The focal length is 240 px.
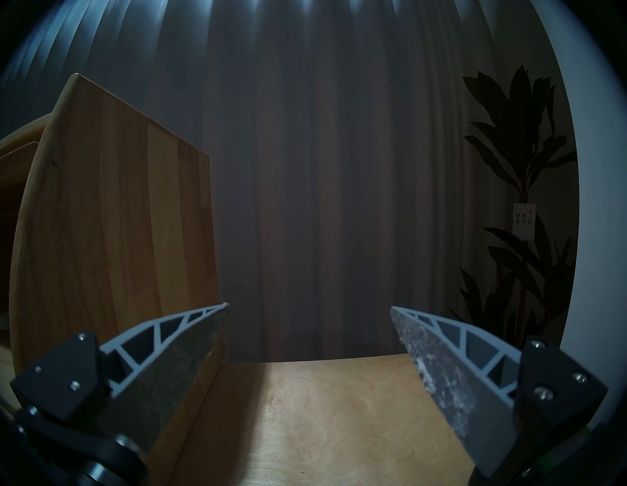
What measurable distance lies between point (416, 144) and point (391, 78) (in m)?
0.298

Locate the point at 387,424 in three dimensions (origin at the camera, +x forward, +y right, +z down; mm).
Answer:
(289, 105, 248)

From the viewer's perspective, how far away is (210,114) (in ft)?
3.007

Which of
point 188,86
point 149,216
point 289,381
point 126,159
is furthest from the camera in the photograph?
point 188,86

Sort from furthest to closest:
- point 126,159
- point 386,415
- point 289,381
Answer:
point 289,381
point 386,415
point 126,159

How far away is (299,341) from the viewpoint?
98.5 centimetres

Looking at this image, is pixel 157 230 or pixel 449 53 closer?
pixel 157 230

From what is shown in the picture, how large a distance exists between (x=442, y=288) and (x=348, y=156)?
68.4cm

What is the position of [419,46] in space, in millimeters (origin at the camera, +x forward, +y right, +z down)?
(898, 481, -850)

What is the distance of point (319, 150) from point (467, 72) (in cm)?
82.2

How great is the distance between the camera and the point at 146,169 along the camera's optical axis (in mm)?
231

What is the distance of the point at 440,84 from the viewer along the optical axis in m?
0.934

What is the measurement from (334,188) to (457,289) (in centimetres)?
69.1

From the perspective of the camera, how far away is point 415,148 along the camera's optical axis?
93.6cm

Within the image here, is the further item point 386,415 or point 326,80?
point 326,80

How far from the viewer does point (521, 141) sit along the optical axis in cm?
67.8

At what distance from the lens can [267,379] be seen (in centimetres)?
39.4

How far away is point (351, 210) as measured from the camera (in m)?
0.946

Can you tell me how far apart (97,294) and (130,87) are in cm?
118.2

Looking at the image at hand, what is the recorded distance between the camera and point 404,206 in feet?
3.115

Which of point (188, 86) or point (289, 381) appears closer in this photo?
point (289, 381)

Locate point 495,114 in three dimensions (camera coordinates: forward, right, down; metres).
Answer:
(0.713, 0.650, -0.441)

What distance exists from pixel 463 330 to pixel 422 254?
3.238ft
